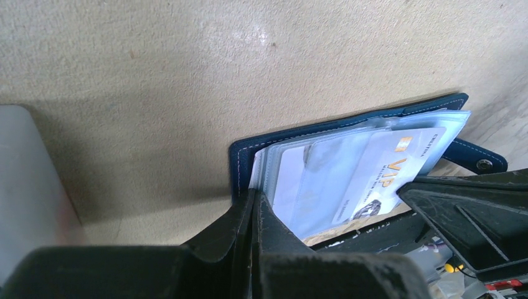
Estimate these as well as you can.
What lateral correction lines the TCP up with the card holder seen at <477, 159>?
right 17.1 cm
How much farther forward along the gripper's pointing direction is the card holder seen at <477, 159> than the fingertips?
~5.1 cm
